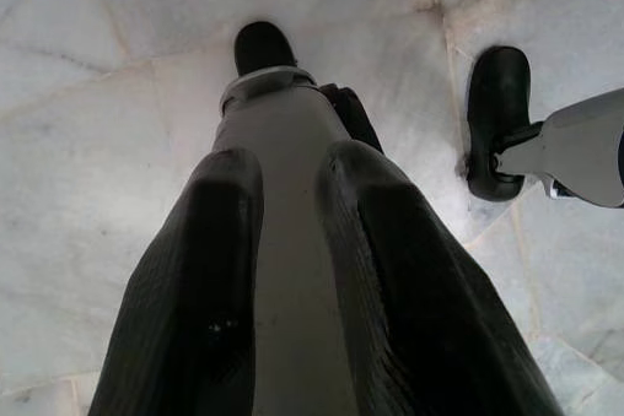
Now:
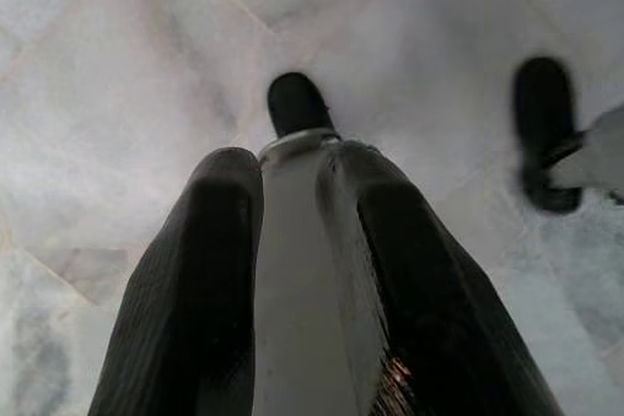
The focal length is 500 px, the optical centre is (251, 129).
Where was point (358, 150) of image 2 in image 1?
on the gripper
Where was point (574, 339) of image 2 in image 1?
out of view
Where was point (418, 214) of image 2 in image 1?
on the gripper
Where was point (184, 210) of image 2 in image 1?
on the gripper
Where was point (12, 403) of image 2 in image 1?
out of view
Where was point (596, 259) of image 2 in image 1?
out of view
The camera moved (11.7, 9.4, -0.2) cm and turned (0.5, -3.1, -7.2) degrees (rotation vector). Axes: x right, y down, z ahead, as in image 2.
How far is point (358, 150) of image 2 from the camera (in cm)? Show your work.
In image 1: it moves with the camera, so can't triangulate
Depth by eye: about 9.0 cm
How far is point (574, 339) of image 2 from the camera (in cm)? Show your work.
In image 1: out of view, so can't triangulate
Depth by eye: about 66.1 cm
